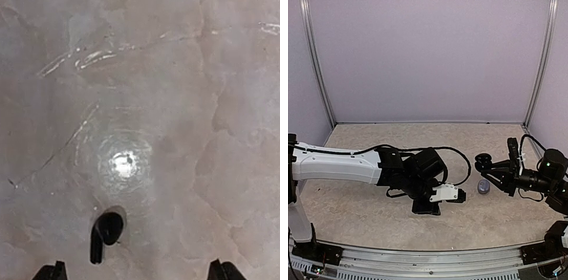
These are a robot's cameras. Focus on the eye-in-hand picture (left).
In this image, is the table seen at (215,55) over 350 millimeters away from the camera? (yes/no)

No

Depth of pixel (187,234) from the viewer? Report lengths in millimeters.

Depth: 183 millimeters.

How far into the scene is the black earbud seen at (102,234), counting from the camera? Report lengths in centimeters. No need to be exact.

Approximately 18 centimeters.

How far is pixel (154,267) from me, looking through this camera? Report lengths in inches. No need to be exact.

Close to 7 inches.

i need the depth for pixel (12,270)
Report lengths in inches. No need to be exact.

Its depth is about 8 inches.

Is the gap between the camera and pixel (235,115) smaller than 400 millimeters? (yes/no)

Yes

